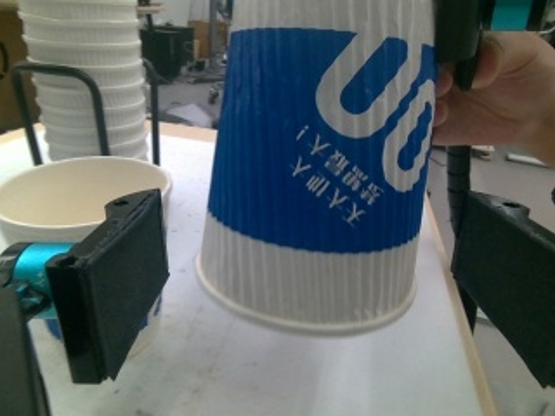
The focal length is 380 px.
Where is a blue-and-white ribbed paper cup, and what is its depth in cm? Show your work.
Location: (307, 257)
Edge pixels: (216, 151), (424, 172)
Size in pixels = √((424 − 216)² + (172 − 151)²) = 209 px
Physical size ≈ 5.8 cm
Distance from the camera = focal length × physical size / size in pixels = 380 × 5.8 / 209 = 10.5 cm
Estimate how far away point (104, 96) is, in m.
0.27
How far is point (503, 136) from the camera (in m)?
0.23
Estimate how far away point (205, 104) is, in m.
3.20
